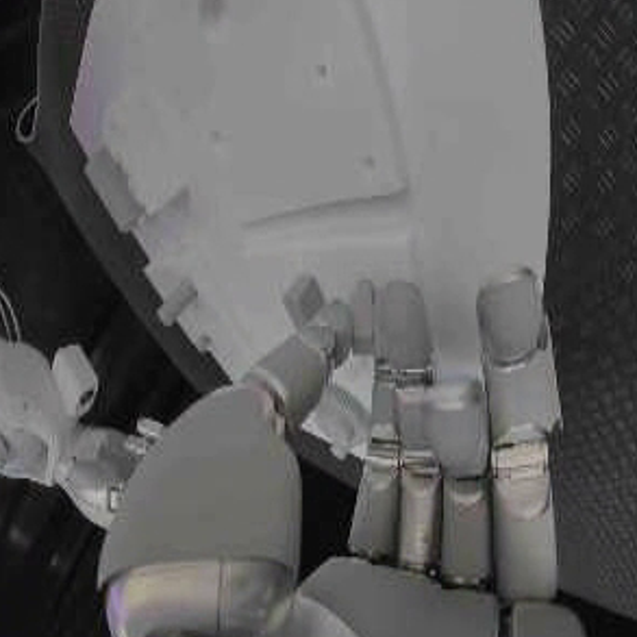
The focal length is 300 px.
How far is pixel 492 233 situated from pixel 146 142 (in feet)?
0.67

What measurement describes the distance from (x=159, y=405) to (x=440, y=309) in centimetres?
130.7

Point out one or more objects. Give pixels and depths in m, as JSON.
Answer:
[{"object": "board", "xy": [318, 66], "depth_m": 0.089}]

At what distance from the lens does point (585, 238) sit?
0.07m

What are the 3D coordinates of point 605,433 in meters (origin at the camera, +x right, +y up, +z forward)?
(0.143, -0.039, 0.098)

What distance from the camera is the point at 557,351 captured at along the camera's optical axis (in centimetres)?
9.9

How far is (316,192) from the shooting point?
122mm

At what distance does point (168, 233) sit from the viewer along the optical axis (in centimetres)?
24.7

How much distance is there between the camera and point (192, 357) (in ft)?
1.68

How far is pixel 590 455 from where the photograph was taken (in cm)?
10.9

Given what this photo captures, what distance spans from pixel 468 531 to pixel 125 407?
1.32m

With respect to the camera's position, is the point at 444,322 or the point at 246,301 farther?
the point at 246,301

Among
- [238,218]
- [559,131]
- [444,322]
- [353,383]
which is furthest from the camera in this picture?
[353,383]

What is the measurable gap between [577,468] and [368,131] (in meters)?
0.18

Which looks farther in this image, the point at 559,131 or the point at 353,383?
the point at 353,383

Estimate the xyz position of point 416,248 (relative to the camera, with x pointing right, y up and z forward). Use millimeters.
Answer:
(39, 24, 117)

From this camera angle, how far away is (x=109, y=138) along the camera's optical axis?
0.19 meters

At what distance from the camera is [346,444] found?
0.23 m
